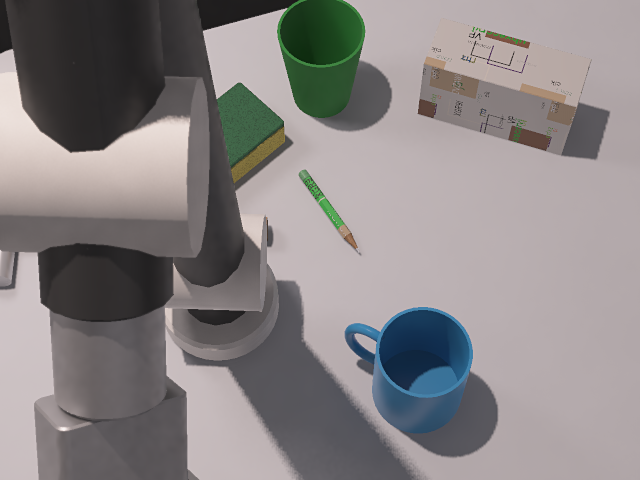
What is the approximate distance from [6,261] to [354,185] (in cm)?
36.8

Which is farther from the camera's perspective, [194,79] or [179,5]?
[179,5]

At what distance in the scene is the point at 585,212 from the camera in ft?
4.137

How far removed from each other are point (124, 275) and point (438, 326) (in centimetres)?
57.8

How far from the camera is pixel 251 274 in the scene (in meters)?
1.074

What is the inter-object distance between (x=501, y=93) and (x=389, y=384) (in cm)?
34.4

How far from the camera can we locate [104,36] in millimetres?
526

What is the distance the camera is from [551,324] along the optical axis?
120.4 centimetres

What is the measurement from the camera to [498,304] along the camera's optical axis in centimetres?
121.4

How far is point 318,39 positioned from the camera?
129.8cm

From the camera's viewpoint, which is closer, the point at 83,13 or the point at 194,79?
the point at 83,13

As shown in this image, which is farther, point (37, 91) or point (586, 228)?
point (586, 228)

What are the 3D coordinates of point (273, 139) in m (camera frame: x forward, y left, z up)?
(1.275, 0.049, 0.107)

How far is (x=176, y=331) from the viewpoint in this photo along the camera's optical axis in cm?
116.6

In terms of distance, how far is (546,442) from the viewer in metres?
1.149

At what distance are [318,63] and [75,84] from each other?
31.88 inches

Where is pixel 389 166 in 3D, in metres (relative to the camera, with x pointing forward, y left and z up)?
(1.288, -0.075, 0.079)
